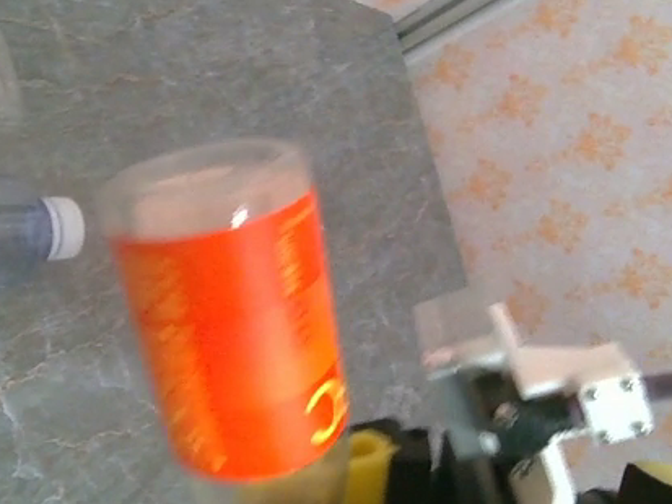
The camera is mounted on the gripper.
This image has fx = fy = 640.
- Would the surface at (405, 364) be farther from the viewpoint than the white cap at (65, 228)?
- Yes
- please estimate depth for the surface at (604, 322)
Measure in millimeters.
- 653 millimetres
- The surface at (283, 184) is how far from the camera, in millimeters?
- 159 millimetres
